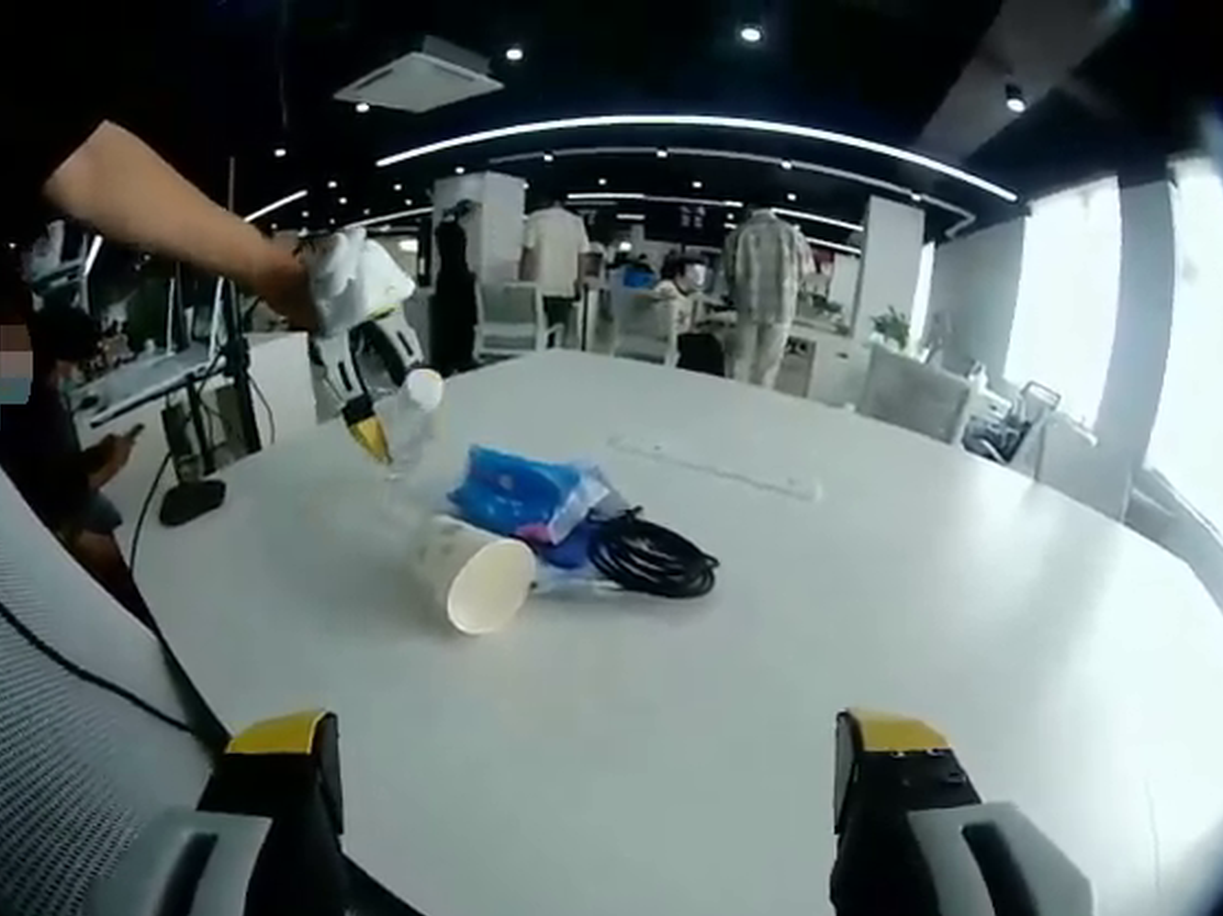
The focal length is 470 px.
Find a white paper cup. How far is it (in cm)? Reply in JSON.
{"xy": [473, 576], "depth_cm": 30.5}
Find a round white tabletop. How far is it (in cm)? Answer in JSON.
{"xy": [798, 638], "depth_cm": 33.3}
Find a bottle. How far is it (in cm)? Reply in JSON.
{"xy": [402, 409], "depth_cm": 35.6}
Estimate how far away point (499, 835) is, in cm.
19.4
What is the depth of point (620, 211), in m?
2.99
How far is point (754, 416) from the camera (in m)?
0.84
